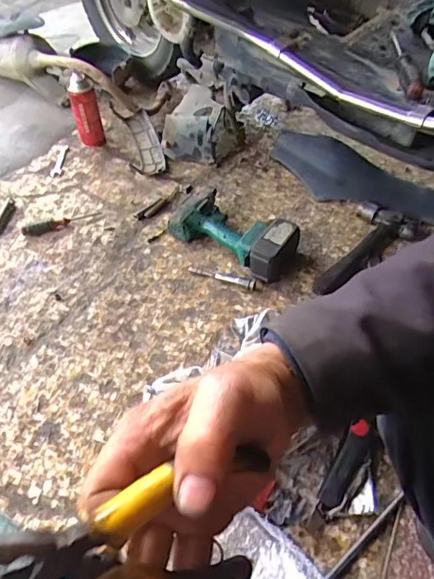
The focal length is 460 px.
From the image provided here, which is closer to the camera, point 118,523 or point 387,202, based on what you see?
point 118,523

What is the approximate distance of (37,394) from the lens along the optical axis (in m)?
0.746

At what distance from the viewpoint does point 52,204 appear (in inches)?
40.59

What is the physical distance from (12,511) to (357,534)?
470mm

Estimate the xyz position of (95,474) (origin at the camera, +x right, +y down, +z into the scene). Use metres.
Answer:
(-0.056, 0.085, 0.214)

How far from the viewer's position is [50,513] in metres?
0.639

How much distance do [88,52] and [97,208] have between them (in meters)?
0.539

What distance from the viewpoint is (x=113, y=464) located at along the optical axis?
21.6 centimetres

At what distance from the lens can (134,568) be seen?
19.6 cm

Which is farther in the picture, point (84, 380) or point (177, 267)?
point (177, 267)

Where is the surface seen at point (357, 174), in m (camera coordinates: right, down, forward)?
(0.315, -0.259, 1.042)

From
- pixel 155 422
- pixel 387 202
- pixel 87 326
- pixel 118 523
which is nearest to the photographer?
pixel 118 523

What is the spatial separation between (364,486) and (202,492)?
1.775 ft

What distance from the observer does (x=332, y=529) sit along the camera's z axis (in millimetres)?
618

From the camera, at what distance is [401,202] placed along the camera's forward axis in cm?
103.0

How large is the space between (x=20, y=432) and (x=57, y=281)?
0.301 m

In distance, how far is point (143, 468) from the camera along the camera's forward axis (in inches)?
8.64

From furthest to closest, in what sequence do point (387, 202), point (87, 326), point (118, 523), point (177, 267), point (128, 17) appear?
1. point (128, 17)
2. point (387, 202)
3. point (177, 267)
4. point (87, 326)
5. point (118, 523)

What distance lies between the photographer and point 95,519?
0.186 metres

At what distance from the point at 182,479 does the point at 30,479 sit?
0.571 meters

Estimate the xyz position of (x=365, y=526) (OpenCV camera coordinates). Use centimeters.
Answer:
(19.7, 31.4, 61.6)

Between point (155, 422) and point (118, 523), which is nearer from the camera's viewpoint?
point (118, 523)

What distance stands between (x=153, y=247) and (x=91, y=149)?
37.1 centimetres
